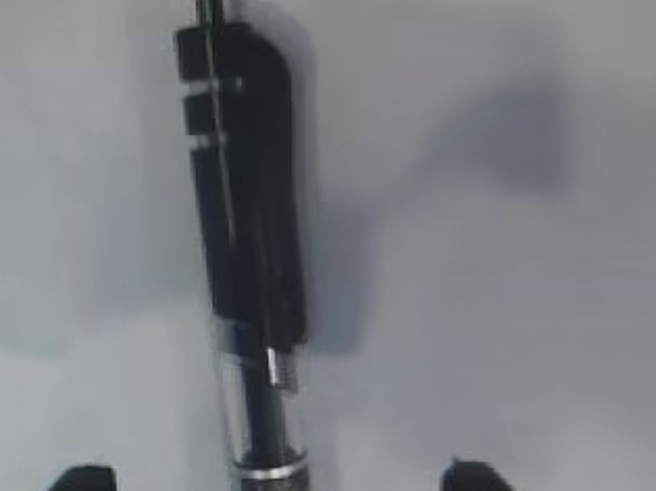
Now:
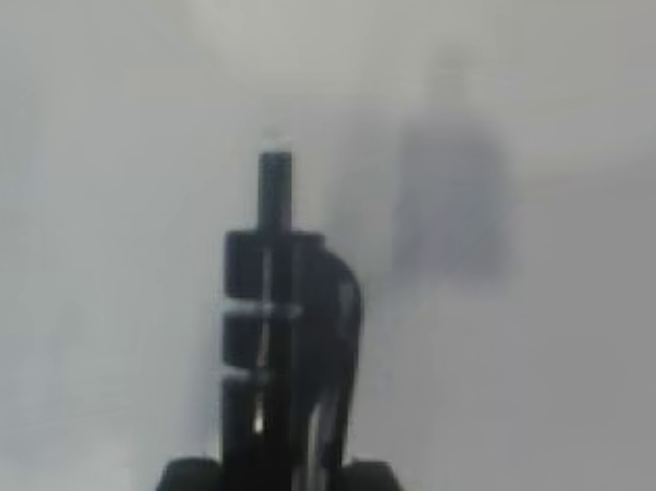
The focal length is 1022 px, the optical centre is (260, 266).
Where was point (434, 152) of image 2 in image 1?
out of view
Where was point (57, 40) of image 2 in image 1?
out of view
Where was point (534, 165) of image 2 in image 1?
out of view
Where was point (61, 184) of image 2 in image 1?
out of view
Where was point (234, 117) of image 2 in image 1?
out of view
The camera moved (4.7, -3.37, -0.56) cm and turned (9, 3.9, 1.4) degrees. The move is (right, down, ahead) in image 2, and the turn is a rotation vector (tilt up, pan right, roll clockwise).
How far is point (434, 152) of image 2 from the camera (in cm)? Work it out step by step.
Match in image 1: out of view, so can't triangulate
Depth ≈ 16.6 cm
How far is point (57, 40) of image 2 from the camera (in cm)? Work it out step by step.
Match in image 1: out of view, so can't triangulate
Depth ≈ 16.3 cm
